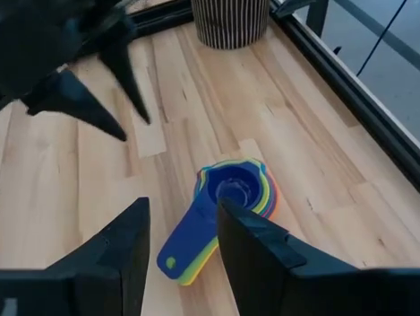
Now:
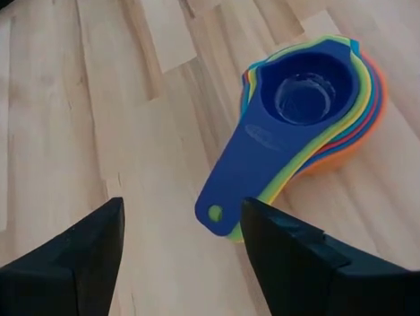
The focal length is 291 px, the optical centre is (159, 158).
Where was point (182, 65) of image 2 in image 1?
[155, 155]
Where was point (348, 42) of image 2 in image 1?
[259, 165]
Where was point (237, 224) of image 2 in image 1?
[184, 271]
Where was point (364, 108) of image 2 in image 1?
[266, 202]
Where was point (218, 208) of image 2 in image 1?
[173, 259]
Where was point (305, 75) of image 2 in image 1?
[235, 180]
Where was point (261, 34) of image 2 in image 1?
[212, 145]
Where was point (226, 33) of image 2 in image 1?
[189, 139]
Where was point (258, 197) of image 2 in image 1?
[199, 253]
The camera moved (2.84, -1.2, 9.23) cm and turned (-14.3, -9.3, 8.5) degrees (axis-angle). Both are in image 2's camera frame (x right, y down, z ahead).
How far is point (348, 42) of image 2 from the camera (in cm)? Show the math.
Match in image 1: (259, 165)
Lens distortion: small
Without the rotation = (259, 165) rotated by (14.3, 9.3, -8.5) degrees = (314, 68)
Parallax in x = 314 - 348 = -34 px
Pixels from centre = 314 - 159 = 155 px
Depth = (focal length * move right - pixels from centre * move ahead) / parallax = (291 * 2.84 - 155 * 9.23) / (-34) = (826.44 - 1430.65) / (-34) = -604.21 / (-34) = 17.8 cm
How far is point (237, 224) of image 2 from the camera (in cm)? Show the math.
Match in image 1: (184, 271)
Lens distortion: small
Without the rotation = (184, 271) rotated by (14.3, 9.3, -8.5) degrees = (241, 187)
Parallax in y = 187 - 224 = -37 px
Pixels from centre = 187 - 158 = 29 px
Depth = (focal length * move down - pixels from centre * move ahead) / parallax = (291 * (-1.2) - 29 * 9.23) / (-37) = (-349.2 - 267.67) / (-37) = -616.87 / (-37) = 16.7 cm
